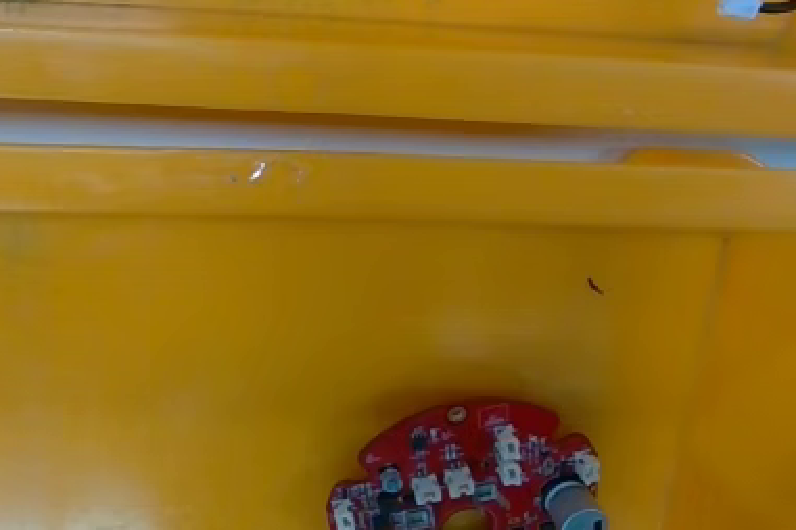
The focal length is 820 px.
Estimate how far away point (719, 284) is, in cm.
26.4
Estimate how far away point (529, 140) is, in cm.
19.9
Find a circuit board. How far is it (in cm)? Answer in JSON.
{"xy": [496, 468], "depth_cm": 26.4}
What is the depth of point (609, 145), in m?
0.199
